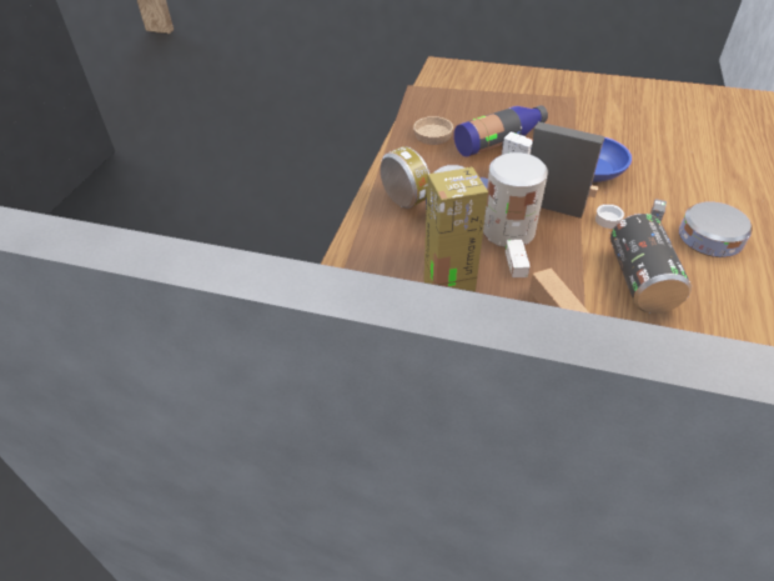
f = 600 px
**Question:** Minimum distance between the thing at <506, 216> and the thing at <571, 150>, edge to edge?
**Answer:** 4 centimetres

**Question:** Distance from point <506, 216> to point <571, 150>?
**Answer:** 13 centimetres

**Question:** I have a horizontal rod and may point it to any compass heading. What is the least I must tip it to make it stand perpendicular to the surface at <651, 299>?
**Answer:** 0 deg

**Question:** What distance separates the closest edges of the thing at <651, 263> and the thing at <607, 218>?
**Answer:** 5 centimetres

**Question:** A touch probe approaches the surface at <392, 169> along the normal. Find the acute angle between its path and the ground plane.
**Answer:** 0 deg

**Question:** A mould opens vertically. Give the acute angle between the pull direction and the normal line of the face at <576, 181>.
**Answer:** 90 deg

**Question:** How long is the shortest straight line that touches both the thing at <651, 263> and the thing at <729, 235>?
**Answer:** 5 centimetres

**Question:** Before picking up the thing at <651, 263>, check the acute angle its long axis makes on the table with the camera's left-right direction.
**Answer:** 90 deg

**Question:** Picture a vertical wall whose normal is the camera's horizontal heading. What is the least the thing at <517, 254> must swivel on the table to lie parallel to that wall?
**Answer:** 88 deg

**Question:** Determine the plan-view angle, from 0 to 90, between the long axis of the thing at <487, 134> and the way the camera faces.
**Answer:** 61 deg

